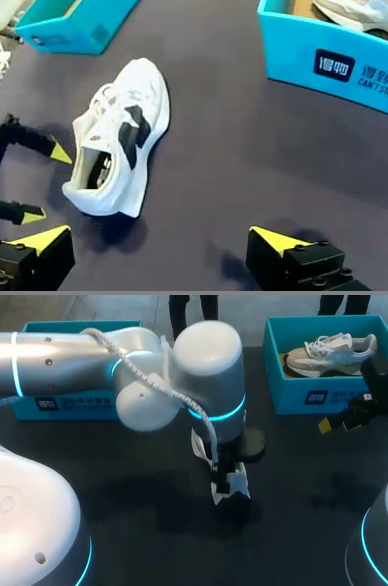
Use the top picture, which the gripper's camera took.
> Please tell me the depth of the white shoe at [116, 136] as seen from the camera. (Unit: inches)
It's 13.4 in away.
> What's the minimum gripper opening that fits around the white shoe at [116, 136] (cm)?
About 13.9 cm, judging by the image.
